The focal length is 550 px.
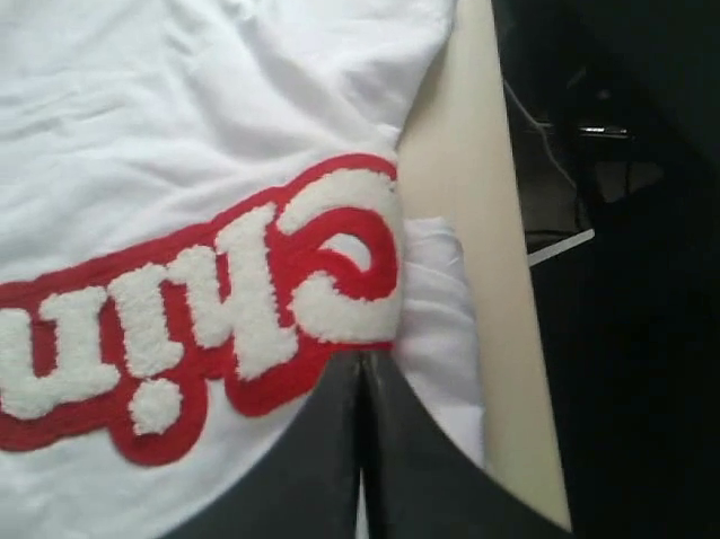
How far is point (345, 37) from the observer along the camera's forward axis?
285 mm

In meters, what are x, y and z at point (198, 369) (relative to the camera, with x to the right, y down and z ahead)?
(-0.059, 0.036, 0.206)

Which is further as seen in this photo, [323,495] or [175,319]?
[175,319]

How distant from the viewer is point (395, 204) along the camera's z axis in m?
0.22

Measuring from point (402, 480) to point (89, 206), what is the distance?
0.21m

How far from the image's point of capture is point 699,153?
0.36 m

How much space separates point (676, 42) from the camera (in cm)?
33.0

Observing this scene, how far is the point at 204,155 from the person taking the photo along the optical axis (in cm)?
25.2

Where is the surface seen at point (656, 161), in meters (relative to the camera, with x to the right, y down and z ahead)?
(0.205, -0.075, 0.386)

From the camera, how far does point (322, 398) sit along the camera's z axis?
9.5 centimetres

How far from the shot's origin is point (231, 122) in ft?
0.85

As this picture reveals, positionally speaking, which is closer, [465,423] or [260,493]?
[260,493]

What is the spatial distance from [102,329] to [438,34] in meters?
0.21

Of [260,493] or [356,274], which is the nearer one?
[260,493]

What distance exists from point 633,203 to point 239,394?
322 mm

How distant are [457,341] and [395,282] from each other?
4.4cm

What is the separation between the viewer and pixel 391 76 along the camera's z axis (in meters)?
0.27

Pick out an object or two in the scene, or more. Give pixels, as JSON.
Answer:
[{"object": "red band", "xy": [178, 316]}]
